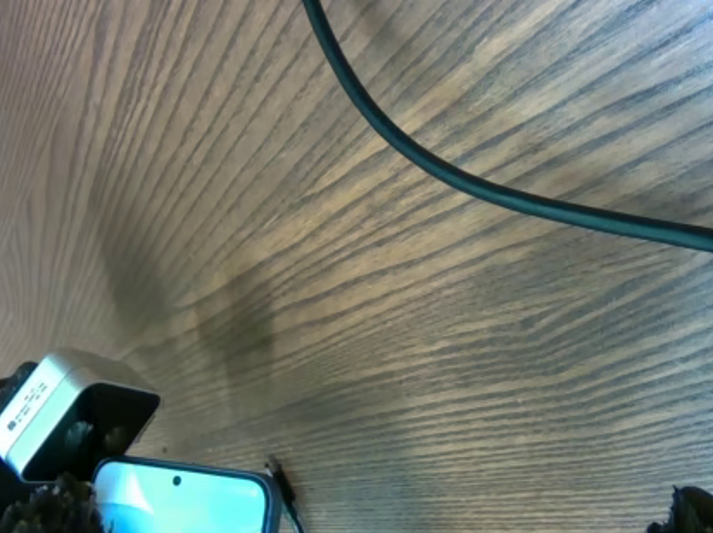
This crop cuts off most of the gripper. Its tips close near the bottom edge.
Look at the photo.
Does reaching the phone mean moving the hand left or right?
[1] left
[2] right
1
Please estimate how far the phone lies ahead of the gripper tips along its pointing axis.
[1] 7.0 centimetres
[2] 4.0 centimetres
1
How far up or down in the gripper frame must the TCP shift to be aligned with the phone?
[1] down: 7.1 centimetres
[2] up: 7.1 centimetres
1
